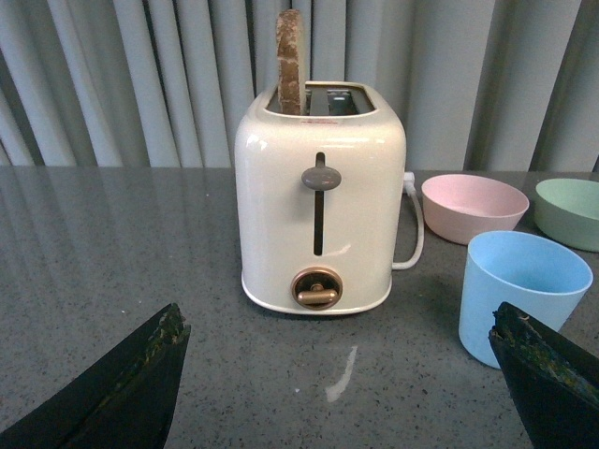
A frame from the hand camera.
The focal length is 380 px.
**How far are the fingers' ends from the toaster at x=318, y=207? Round it.**
6 inches

